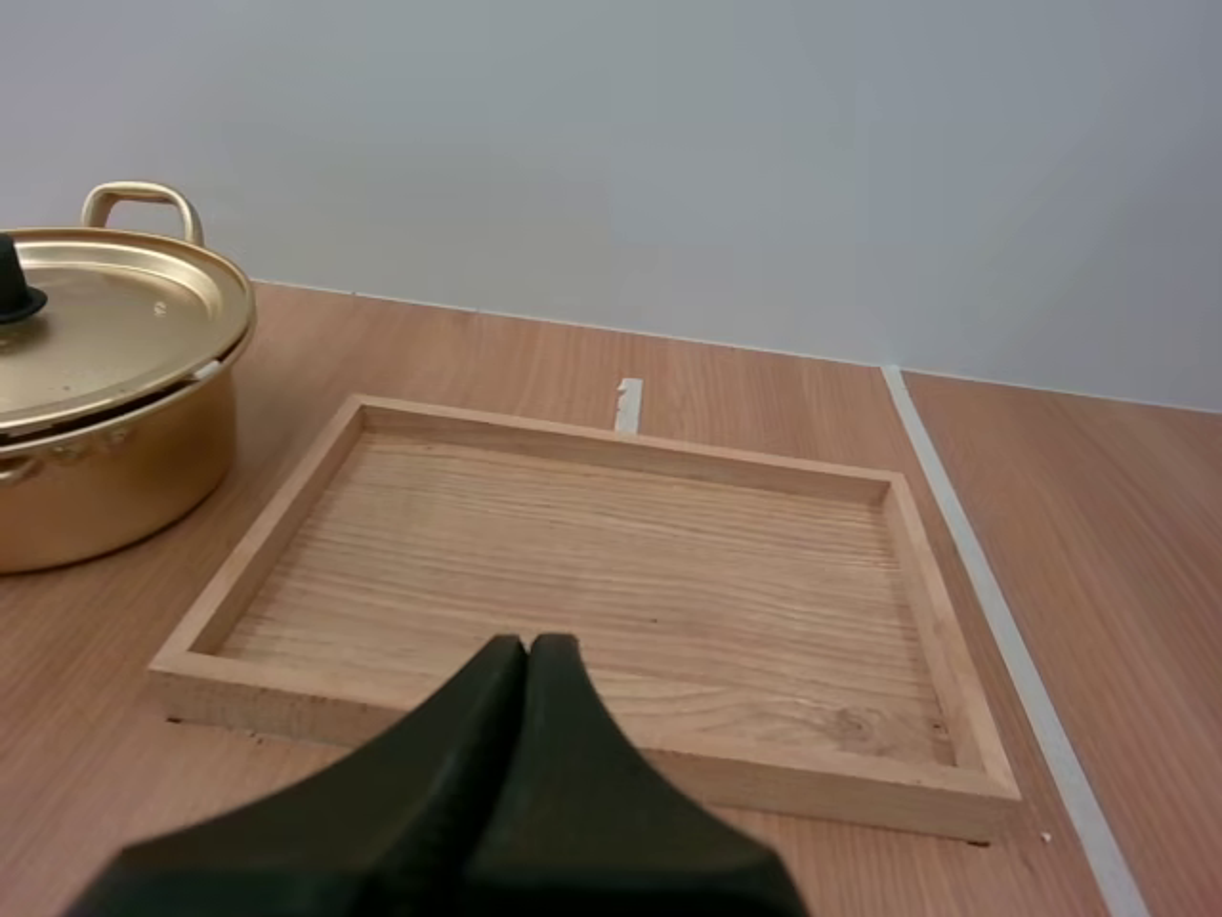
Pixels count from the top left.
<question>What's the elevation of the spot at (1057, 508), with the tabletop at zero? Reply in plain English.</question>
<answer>It's 0.0 centimeters up.</answer>
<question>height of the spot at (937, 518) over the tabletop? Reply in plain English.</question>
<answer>It's 0.0 centimeters up.</answer>
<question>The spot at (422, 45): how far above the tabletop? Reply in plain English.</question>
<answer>Its height is 15.0 centimeters.</answer>
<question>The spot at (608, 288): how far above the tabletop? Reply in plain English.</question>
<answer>Its height is 2.7 centimeters.</answer>
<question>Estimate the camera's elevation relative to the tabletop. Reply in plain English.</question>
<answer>The camera is at 21.7 centimeters.</answer>
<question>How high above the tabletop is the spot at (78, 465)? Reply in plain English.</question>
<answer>It's 5.2 centimeters up.</answer>
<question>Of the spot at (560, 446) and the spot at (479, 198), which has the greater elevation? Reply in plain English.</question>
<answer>The spot at (479, 198) is higher.</answer>
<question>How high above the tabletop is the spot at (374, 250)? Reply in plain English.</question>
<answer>Its height is 3.2 centimeters.</answer>
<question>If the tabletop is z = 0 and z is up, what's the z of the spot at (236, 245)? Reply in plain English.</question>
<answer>Its height is 2.3 centimeters.</answer>
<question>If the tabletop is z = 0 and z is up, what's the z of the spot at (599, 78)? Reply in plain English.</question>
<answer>Its height is 14.6 centimeters.</answer>
